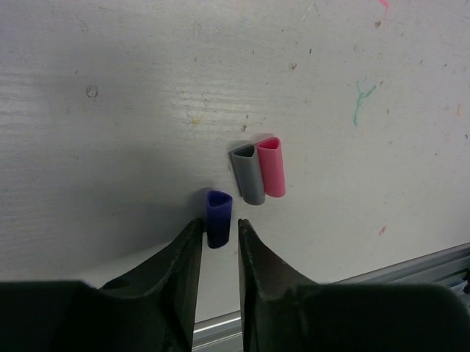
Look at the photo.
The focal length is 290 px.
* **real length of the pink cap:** 0.031 m
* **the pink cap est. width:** 0.011 m
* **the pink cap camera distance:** 0.137 m
